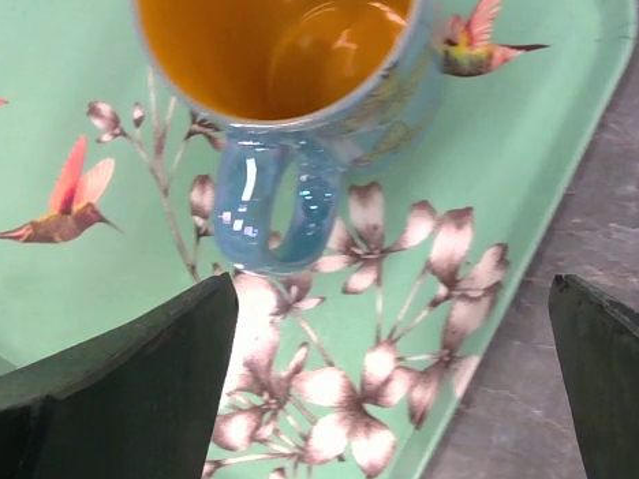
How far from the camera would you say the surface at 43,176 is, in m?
0.311 meters.

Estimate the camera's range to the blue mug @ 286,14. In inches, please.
The depth is 10.1 inches.

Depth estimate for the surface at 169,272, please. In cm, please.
Maybe 29.3 centimeters.

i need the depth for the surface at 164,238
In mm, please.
The surface at 164,238 sits about 294 millimeters away.

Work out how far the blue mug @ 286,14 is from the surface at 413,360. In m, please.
Roughly 0.163 meters in a straight line.

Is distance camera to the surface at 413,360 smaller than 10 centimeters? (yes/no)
no

